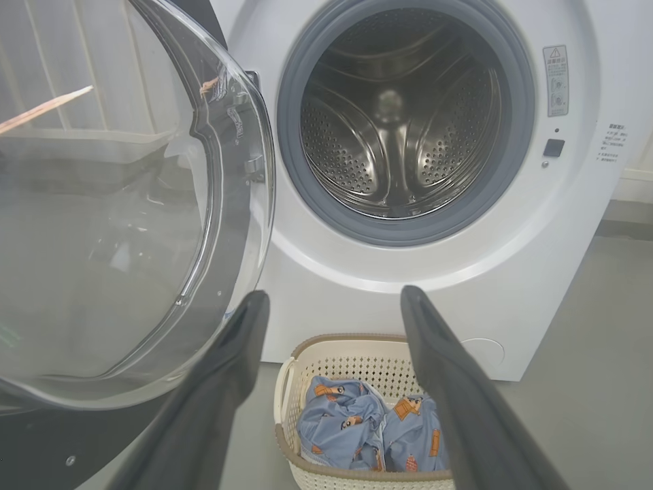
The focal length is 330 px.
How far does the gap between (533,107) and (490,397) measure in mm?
443

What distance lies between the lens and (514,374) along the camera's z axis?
1.994 feet

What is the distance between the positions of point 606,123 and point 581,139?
0.03 meters

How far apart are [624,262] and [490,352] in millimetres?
851

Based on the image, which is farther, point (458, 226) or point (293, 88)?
point (458, 226)

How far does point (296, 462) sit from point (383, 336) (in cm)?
24.4

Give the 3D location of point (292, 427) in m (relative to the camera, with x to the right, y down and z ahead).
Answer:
(-0.046, 0.252, 0.469)

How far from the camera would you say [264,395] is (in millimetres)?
616

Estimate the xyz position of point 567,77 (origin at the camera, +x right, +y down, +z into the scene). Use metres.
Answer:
(0.283, -0.197, 0.370)

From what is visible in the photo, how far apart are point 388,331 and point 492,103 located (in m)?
0.38

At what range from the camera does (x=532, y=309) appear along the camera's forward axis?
20.72 inches

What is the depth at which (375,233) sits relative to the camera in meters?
0.51

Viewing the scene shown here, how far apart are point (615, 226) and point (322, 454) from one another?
1.36m

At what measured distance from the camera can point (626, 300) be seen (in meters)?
0.86

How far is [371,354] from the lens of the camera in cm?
57.9

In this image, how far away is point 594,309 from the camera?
832 mm

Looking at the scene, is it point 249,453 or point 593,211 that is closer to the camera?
point 593,211

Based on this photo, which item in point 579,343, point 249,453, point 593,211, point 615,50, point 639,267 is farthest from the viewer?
point 639,267

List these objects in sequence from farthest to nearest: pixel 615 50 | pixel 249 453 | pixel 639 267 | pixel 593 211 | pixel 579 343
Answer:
pixel 639 267 > pixel 579 343 > pixel 249 453 > pixel 593 211 > pixel 615 50

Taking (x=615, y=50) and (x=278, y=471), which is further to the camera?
(x=278, y=471)

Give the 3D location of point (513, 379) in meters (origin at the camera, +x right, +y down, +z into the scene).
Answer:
(0.350, 0.254, 0.616)

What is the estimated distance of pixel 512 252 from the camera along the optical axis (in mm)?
480

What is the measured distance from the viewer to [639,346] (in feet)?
2.36
